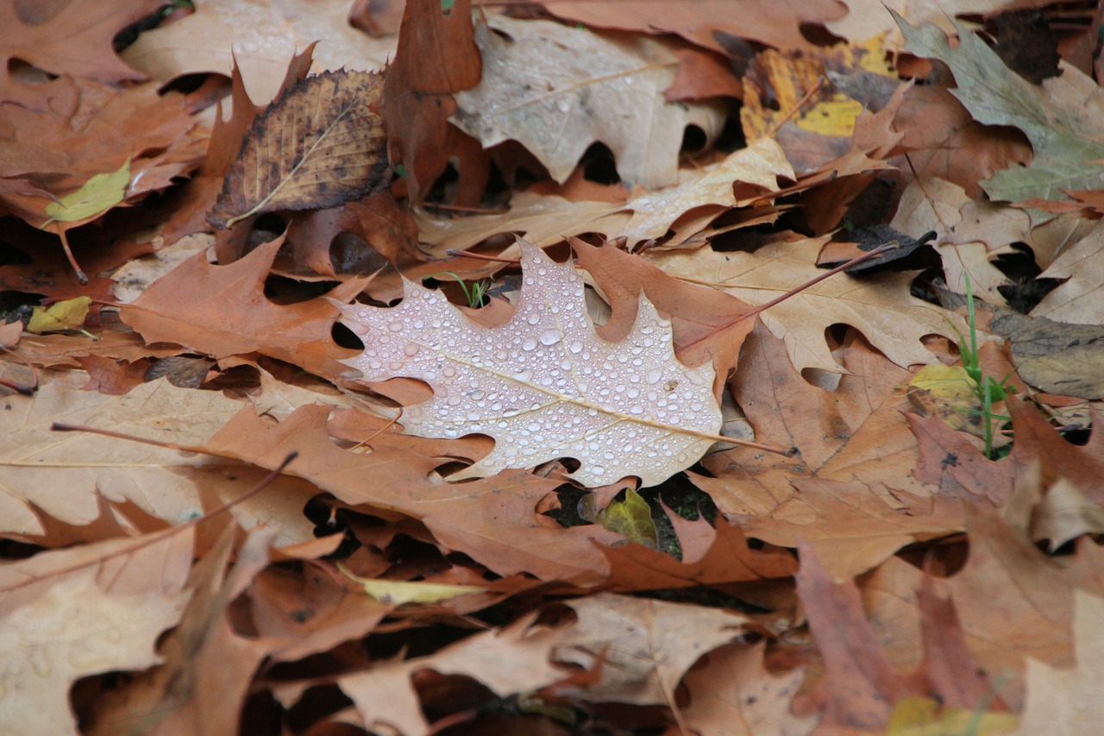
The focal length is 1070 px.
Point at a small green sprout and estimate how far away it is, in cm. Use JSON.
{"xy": [470, 291], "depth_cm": 43.1}
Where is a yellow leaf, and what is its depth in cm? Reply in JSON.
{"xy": [409, 590], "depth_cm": 30.2}
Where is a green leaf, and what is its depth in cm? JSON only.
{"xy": [91, 197], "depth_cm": 43.5}
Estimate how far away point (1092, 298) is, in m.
0.402
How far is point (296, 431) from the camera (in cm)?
33.7
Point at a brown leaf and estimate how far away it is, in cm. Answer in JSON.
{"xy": [424, 497], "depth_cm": 32.9}
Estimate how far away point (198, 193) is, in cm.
45.8
